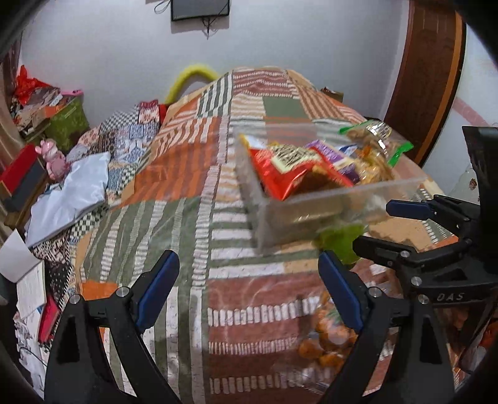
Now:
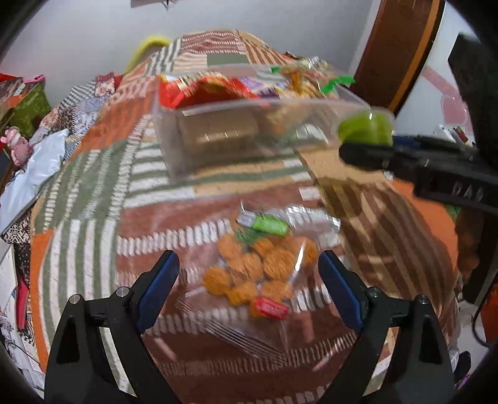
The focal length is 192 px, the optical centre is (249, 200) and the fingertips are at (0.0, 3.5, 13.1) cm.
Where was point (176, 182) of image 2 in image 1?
[262, 254]
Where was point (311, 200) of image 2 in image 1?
[379, 274]
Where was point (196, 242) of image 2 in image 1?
[290, 316]
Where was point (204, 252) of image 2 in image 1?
[297, 324]
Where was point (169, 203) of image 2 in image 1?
[260, 278]
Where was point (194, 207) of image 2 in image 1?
[285, 283]
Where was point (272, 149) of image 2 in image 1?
[345, 220]
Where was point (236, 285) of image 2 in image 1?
[327, 351]
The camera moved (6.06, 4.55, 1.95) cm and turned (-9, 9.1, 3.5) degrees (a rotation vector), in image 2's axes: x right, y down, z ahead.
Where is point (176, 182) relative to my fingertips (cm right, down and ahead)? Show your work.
Same point in image 1: (262, 254)
Lens distortion: too large to triangulate
Estimated depth ≈ 18.4 cm
Right of the camera ≈ -7.5 cm
Down from the camera ≈ -1.8 cm
Offset = (right, down, depth) - fingertips = (-7.5, -1.8, 18.4) - (0.0, 3.5, 13.1) = (-7.5, -5.3, 5.3) cm
Between the fingers? no
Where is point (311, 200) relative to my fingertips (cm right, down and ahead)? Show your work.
Same point in image 1: (379, 274)
Lens distortion: too large to triangulate
Estimated depth ≈ 17.7 cm
Right of the camera ≈ 6.0 cm
Down from the camera ≈ 0.0 cm
Offset = (right, down, depth) - fingertips = (6.0, 0.0, 17.7) - (0.0, 3.5, 13.1) = (6.0, -3.5, 4.6) cm
Between the fingers? no
